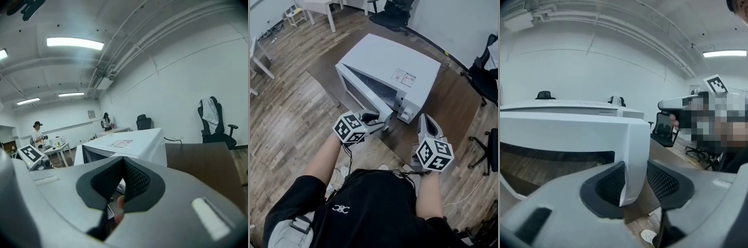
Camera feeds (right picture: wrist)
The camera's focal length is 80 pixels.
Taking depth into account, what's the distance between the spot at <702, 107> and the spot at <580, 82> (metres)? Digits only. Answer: 2.111
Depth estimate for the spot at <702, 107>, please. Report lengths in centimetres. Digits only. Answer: 12.6
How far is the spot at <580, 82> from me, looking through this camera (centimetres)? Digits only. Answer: 159.3
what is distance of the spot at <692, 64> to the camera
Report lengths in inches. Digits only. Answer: 75.5
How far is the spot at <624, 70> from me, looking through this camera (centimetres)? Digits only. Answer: 183.4
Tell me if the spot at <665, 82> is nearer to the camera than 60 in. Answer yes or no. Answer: no
